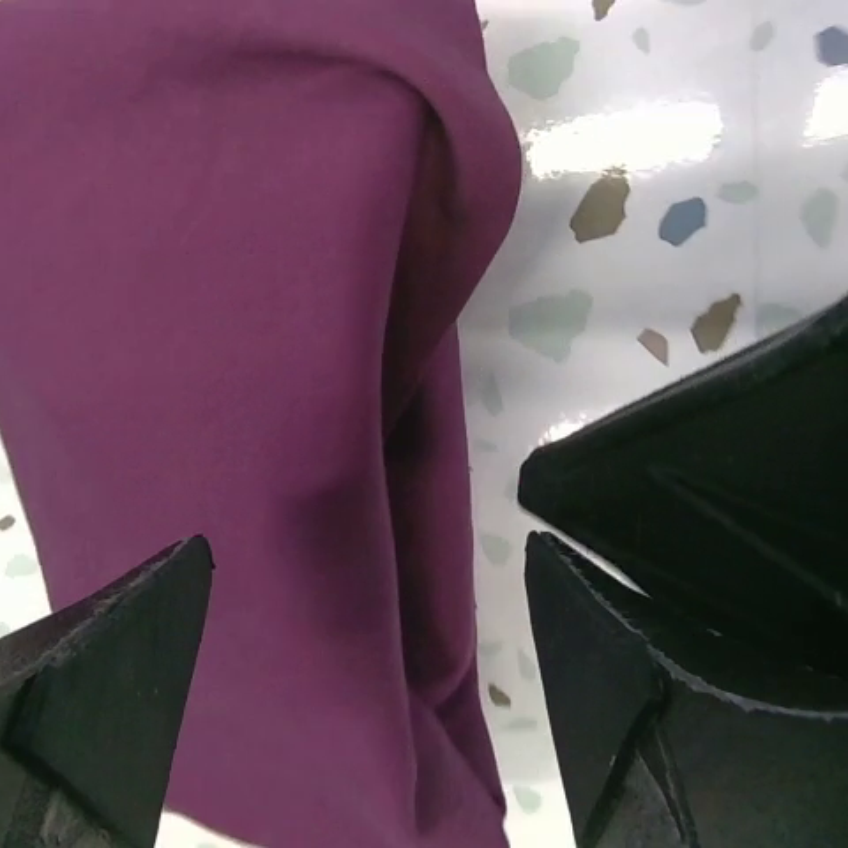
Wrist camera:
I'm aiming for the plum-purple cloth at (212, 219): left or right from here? left
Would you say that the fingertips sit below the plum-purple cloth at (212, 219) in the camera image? yes
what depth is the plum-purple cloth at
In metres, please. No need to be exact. ~0.19 meters
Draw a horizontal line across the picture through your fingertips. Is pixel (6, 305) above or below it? above
